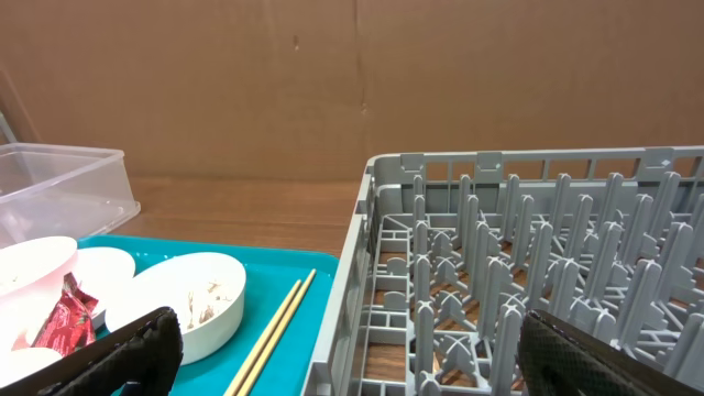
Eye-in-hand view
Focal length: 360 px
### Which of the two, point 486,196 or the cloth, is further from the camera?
Can't see any cloth

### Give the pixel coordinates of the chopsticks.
275,323

